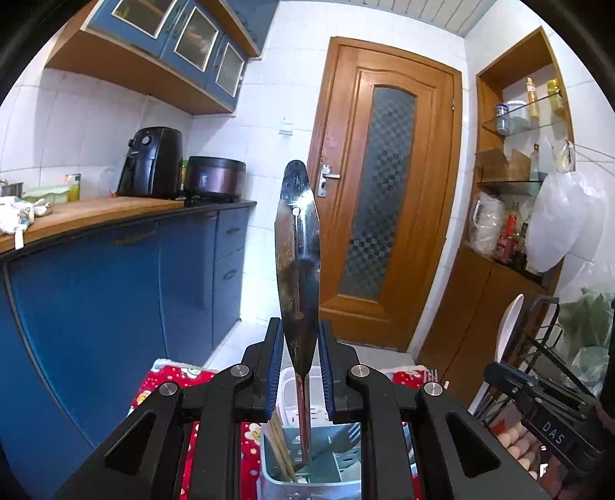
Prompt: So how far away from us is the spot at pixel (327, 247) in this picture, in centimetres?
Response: 133.2

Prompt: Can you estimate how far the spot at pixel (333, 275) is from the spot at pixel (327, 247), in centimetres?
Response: 17.5

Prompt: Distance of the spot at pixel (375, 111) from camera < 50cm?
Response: no

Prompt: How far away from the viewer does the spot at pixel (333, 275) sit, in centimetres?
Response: 137.4

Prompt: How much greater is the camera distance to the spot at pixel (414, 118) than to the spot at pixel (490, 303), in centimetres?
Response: 31.3

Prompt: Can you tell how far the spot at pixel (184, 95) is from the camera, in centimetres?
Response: 84.1

